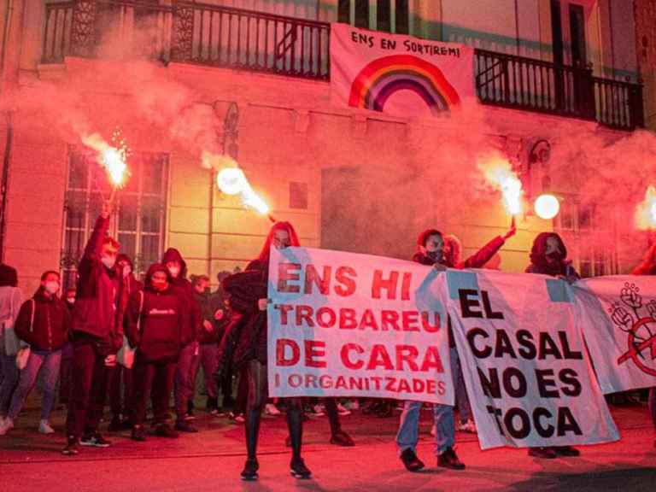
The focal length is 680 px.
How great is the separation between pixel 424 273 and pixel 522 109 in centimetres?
824

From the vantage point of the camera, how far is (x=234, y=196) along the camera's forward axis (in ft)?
36.2

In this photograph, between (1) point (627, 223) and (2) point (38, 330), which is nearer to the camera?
(2) point (38, 330)

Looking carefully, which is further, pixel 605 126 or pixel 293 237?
pixel 605 126

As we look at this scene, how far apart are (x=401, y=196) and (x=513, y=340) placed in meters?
7.49

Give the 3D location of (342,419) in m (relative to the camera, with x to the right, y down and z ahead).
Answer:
(0.17, 2.10, 8.21)

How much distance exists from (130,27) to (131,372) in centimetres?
654

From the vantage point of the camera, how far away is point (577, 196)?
1345 cm

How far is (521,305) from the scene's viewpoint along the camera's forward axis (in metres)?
5.32

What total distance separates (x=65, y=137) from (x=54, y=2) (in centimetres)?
230

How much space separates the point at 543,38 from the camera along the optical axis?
45.8 feet

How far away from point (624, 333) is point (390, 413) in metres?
3.71

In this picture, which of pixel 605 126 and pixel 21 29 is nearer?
pixel 21 29

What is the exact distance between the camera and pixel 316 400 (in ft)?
28.7

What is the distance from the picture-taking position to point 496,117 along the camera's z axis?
40.9ft

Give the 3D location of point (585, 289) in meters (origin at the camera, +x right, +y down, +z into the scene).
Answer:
(2.17, 0.36, 5.72)

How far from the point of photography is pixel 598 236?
13.7 meters

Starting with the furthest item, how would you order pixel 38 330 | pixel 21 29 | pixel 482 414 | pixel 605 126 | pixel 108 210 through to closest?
pixel 605 126 → pixel 21 29 → pixel 38 330 → pixel 108 210 → pixel 482 414

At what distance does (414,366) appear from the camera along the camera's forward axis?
4.96 m

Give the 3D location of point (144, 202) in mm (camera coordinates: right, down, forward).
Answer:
(-2995, -705, 11102)

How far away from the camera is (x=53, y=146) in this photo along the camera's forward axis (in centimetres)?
1061

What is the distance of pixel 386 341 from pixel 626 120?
10996 millimetres

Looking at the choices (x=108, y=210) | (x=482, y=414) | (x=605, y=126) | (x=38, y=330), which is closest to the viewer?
(x=482, y=414)
